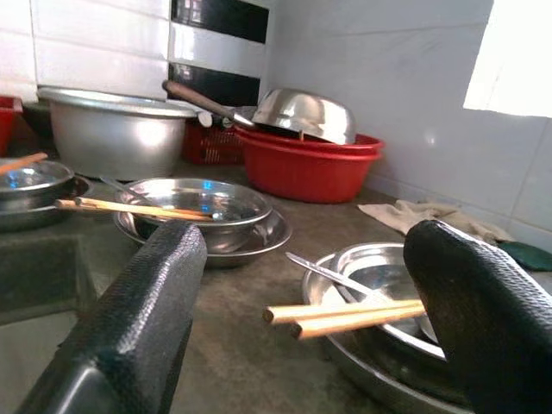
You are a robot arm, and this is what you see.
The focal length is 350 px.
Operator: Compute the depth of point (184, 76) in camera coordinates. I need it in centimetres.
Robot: 89.8 centimetres
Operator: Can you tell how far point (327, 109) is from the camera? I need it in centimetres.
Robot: 57.6 centimetres
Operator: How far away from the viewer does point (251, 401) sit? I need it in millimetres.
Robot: 194 millimetres
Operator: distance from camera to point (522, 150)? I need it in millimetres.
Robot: 525 millimetres
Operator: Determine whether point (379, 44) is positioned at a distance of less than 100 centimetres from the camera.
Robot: Yep
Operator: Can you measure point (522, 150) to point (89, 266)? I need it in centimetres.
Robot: 59.4 centimetres
